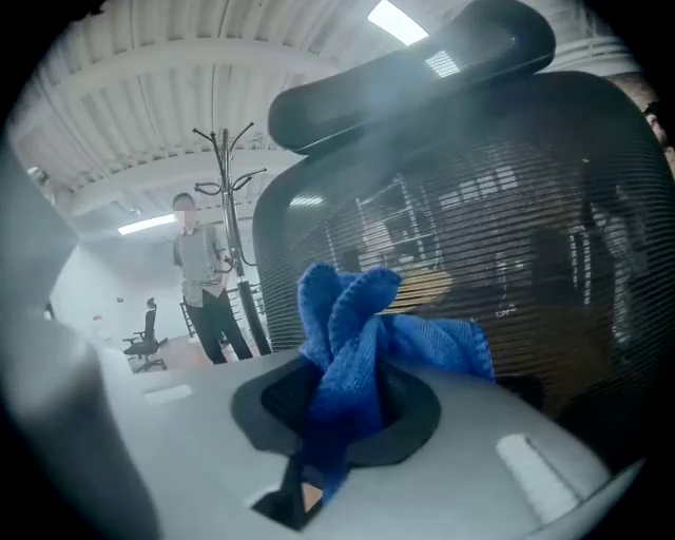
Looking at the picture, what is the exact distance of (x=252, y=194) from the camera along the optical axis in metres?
3.365

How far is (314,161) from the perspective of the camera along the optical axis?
179mm

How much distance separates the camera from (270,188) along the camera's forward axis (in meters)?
0.215

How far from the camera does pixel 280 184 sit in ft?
0.679

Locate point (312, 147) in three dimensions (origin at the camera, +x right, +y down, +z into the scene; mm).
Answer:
(-34, -153, 172)

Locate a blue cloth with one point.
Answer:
[359,336]

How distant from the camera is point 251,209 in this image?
389.2cm

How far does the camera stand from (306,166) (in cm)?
18.5

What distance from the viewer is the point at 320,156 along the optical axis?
17.5 cm

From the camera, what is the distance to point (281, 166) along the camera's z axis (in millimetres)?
2258
